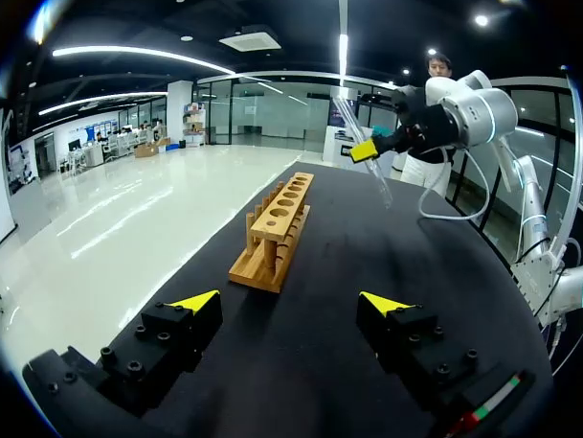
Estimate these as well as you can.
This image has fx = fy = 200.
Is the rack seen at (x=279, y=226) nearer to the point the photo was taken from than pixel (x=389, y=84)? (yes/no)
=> Yes.
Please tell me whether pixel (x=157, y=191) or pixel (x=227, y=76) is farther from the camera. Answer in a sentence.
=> Of the pair pixel (x=157, y=191) and pixel (x=227, y=76), the one farther out is pixel (x=227, y=76).
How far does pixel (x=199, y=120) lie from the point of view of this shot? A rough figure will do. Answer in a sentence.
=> Along the camera's viewing axis, pixel (x=199, y=120) is 5.3 metres out.
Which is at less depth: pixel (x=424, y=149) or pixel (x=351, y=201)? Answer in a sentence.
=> Depth-wise, of pixel (x=424, y=149) and pixel (x=351, y=201), the nearer is pixel (x=424, y=149).
